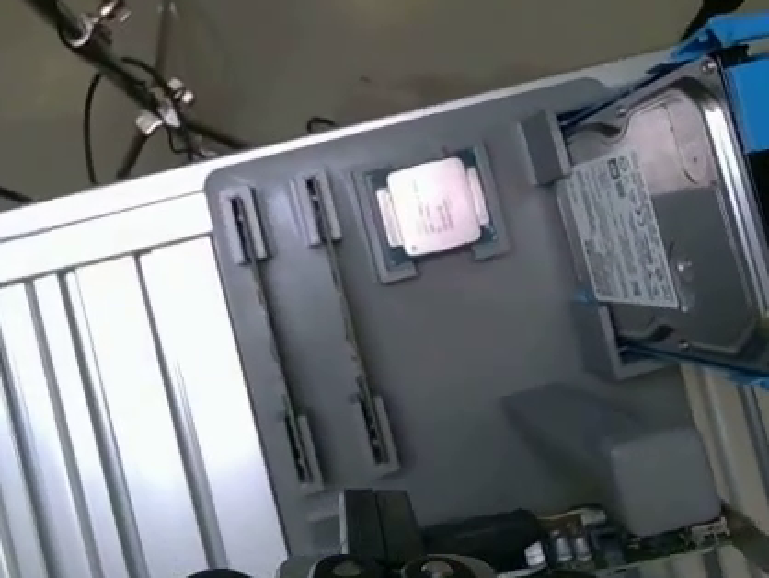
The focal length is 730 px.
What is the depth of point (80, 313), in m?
0.364
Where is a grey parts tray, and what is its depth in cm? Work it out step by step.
Pixel: (387, 363)
Edges: (247, 375), (572, 290)
Size in the image = √((572 - 247)² + (375 - 290)²) = 336 px
Actual size ≈ 16.5 cm
Distance from the camera = focal length · actual size / size in the image = 730 · 16.5 / 336 = 35.8 cm
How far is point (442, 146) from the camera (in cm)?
35.7
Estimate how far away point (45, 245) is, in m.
0.364
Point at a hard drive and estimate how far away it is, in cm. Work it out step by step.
Pixel: (661, 212)
Edges: (629, 93), (701, 359)
Size in the image = √((701 - 629)² + (359 - 93)²) = 276 px
Actual size ≈ 9.9 cm
Distance from the camera = focal length · actual size / size in the image = 730 · 9.9 / 276 = 26.2 cm
